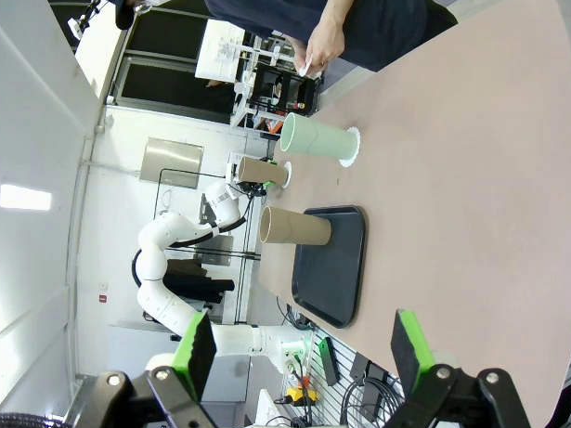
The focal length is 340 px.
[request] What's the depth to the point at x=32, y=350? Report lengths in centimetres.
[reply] The depth is 259.8 cm.
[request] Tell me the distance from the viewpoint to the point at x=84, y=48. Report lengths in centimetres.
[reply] 358.9 cm from the camera.
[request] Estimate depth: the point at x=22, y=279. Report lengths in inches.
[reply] Depth: 96.6 in.
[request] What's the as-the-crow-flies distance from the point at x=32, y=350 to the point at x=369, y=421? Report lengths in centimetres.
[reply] I'd say 358.9 cm.
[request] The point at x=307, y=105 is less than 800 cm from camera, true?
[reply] Yes.
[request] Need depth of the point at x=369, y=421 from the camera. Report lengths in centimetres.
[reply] It's roughly 71.7 cm from the lens.
